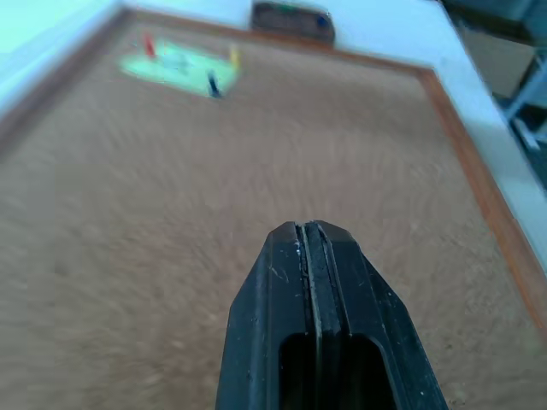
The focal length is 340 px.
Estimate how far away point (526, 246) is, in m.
0.203
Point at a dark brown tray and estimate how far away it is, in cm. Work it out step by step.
Pixel: (290, 14)
Opposite edges: (252, 13), (334, 29)
Size in pixels = sqrt((334 - 252)^2 + (29 - 13)^2) = 84 px
Real size ≈ 9.5 cm
Distance = focal length * real size / size in pixels = 340 * 9.5 / 84 = 38.5 cm
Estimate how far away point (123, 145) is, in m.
0.201
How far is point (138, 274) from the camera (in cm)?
14.7
